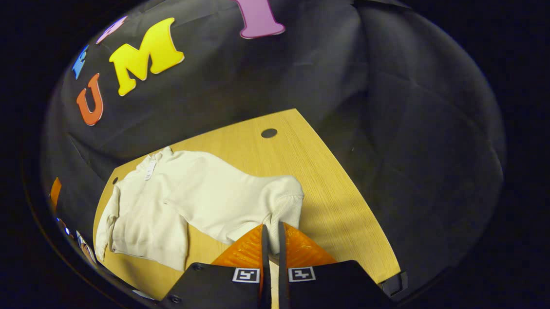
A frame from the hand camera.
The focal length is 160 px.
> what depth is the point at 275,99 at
Around 57.2 centimetres.
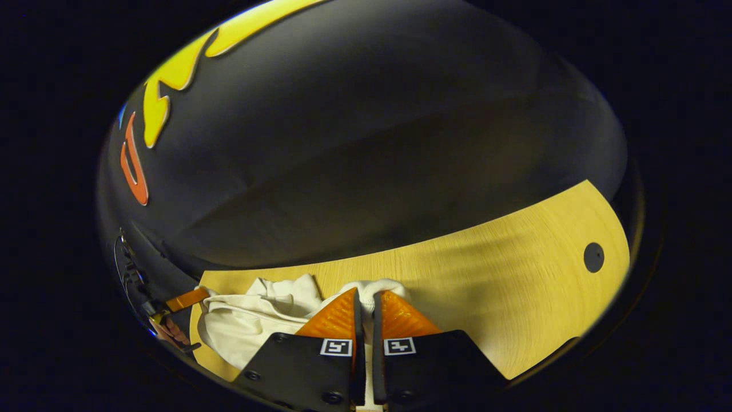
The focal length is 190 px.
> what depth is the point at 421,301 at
Around 18.9 centimetres.
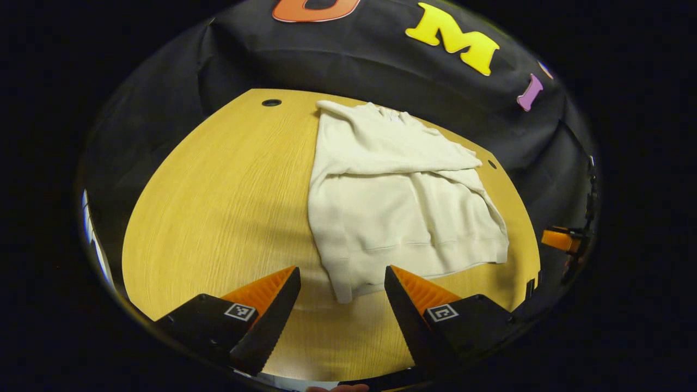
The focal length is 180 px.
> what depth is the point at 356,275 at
Around 18.7 centimetres.
